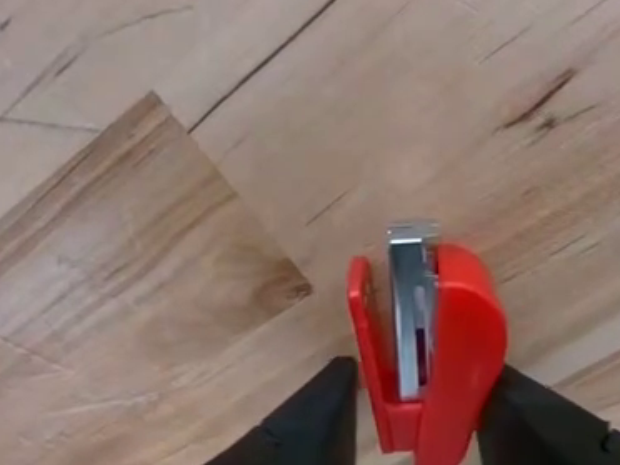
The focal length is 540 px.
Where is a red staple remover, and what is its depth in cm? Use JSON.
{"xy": [430, 379], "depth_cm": 9.2}
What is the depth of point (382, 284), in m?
0.100
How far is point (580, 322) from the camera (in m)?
0.106
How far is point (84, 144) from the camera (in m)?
0.091
